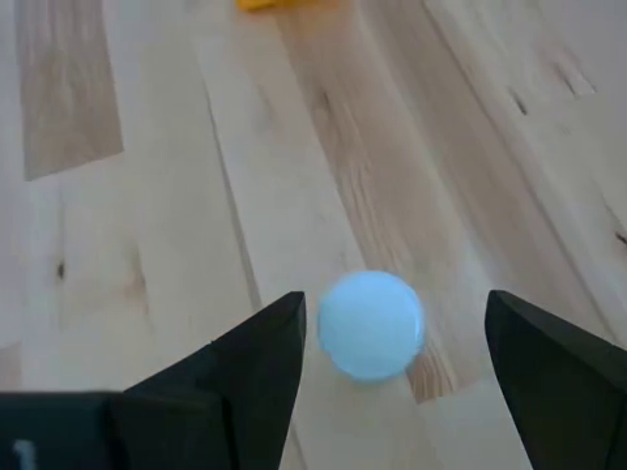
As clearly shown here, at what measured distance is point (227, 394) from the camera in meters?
0.060

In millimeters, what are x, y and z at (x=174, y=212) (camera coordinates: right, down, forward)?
(-60, -10, 193)

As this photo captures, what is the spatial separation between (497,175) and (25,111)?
0.756ft

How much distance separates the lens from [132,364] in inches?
6.72

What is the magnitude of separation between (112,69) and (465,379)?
224mm

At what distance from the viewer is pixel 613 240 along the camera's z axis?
0.160 meters

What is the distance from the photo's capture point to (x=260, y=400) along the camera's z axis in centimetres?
7.2

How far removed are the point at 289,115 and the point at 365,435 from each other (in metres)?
0.143

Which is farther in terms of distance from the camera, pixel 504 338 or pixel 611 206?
pixel 611 206

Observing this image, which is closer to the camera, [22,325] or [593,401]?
[593,401]

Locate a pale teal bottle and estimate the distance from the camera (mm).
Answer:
[372, 324], 102 mm

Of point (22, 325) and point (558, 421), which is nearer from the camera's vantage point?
point (558, 421)

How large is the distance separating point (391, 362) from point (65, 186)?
0.580ft

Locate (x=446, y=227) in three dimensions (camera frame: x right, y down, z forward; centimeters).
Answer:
(5.6, -0.3, 17.3)

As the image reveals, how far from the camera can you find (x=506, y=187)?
0.175 m

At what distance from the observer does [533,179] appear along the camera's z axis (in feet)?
0.574

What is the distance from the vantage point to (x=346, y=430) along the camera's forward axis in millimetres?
151

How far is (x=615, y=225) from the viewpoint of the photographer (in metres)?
0.162
